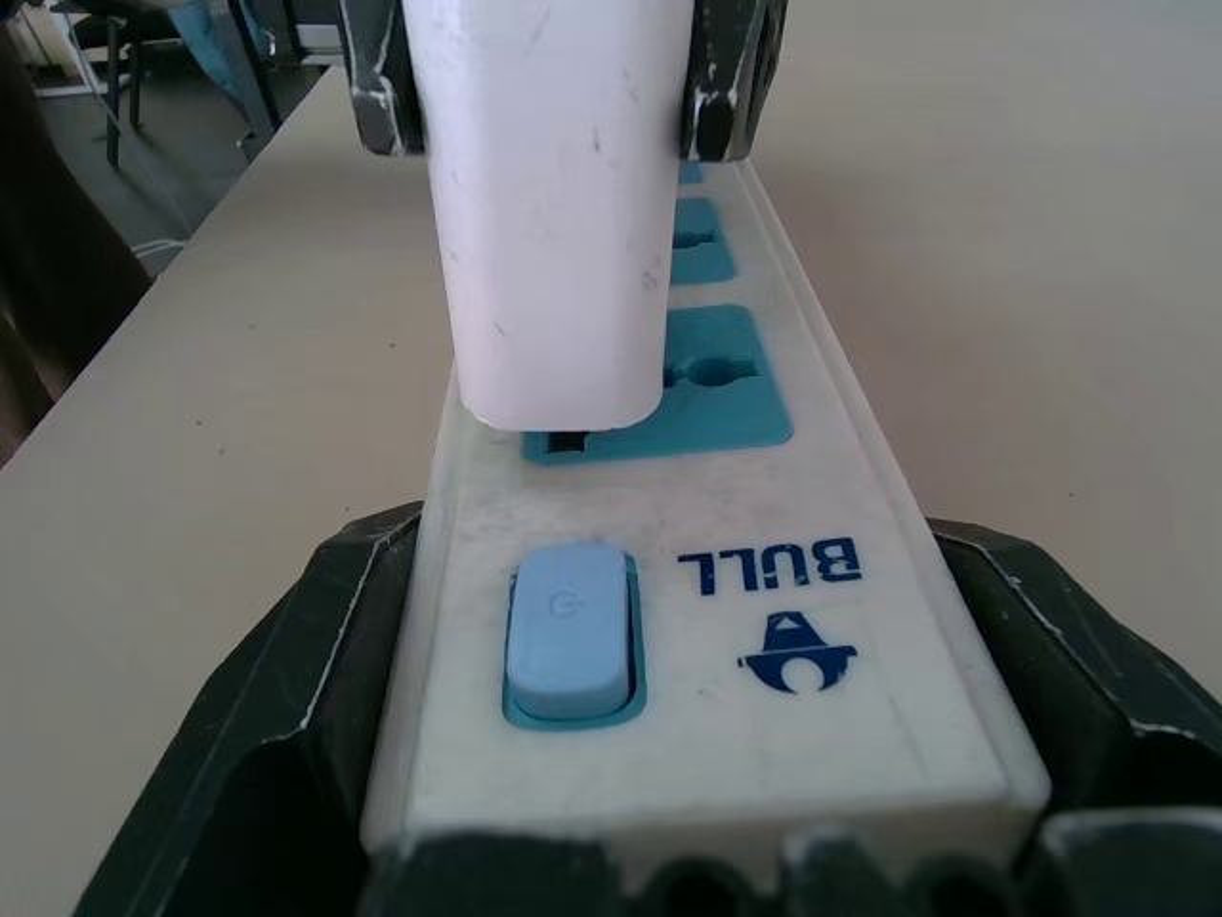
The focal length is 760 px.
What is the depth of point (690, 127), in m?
0.07
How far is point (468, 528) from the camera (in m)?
0.08
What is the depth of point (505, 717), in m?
0.07
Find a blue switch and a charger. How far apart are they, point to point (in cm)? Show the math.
Blue switch: at (569, 633), depth: about 6.8 cm
Charger: at (554, 209), depth: about 6.8 cm
Offset across the image: about 3.8 cm
Depth offset = 6.8 - 6.8 = 0.0 cm
Distance = sqrt(offset across the image^2 + depth offset^2) = sqrt(3.8^2 + 0.0^2) = 3.8 cm
